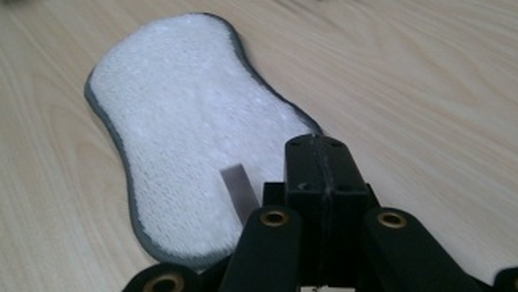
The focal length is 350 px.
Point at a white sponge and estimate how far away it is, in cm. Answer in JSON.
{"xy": [194, 115], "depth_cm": 19.0}
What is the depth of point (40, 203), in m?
0.182
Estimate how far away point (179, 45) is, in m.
0.221
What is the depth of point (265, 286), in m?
0.053
